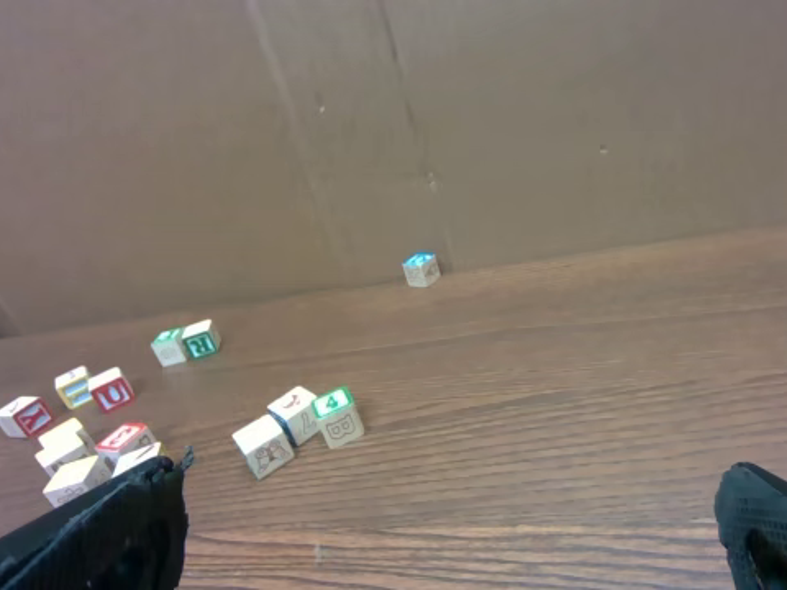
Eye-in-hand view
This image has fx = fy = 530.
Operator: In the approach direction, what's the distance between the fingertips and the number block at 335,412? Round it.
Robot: Only counting the approach direction, the number block at 335,412 is forward of the fingertip plane by 0.25 m.
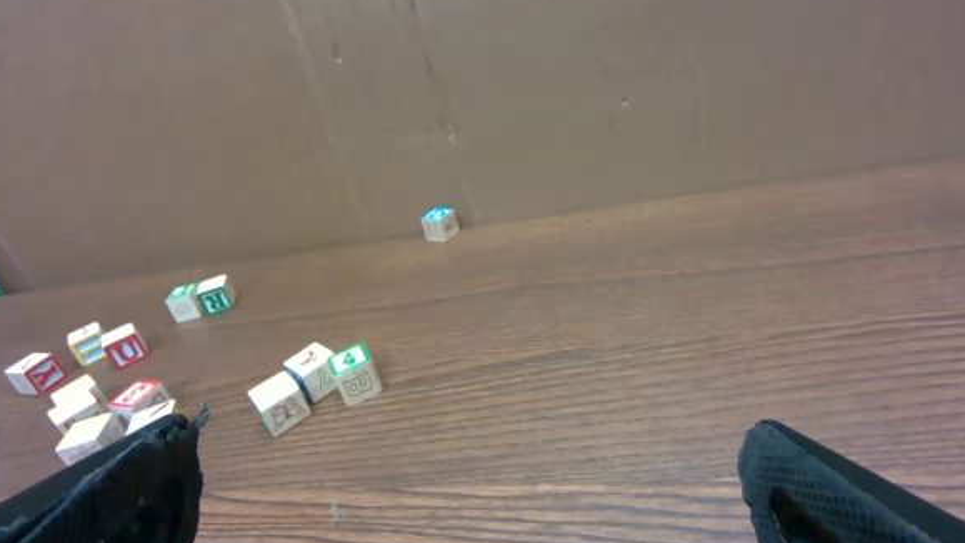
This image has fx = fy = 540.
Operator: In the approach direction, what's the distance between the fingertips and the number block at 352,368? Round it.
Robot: Only counting the approach direction, the number block at 352,368 is forward of the fingertip plane by 0.25 m.
